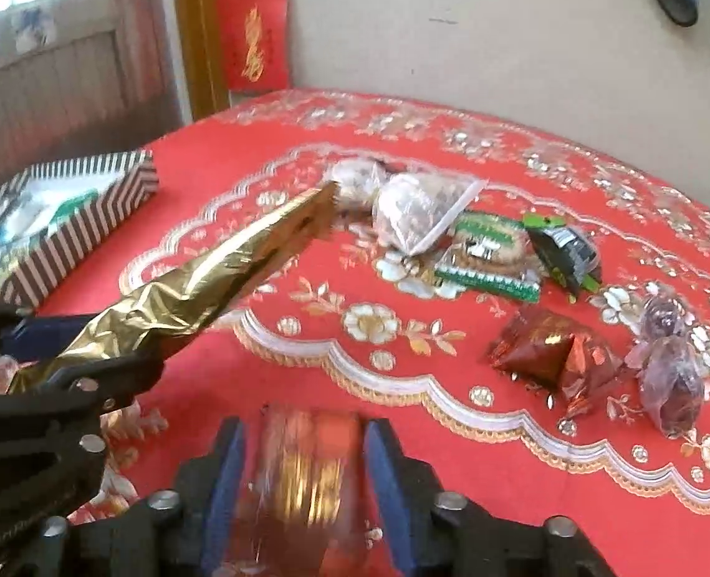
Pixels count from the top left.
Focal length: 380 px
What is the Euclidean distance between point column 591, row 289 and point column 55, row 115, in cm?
74.6 centimeters
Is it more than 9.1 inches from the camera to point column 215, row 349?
No
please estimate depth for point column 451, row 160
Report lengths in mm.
390 millimeters
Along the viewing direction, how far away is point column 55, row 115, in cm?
44.8 centimeters
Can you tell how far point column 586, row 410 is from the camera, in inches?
5.9 inches
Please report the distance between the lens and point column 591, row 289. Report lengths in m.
0.237 meters
